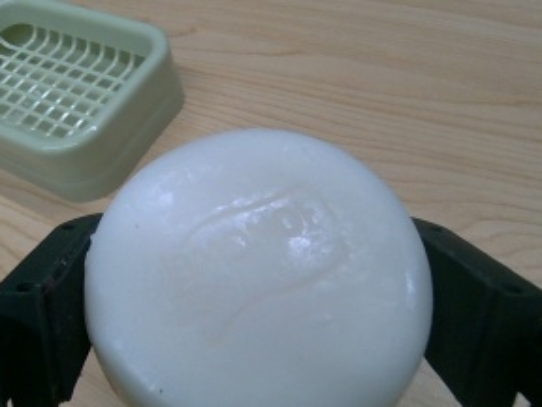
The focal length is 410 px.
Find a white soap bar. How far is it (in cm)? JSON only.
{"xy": [258, 279], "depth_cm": 7.0}
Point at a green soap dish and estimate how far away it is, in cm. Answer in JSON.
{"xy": [44, 87], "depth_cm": 20.6}
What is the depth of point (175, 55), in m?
0.230
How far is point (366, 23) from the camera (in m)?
0.225
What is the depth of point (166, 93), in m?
0.191
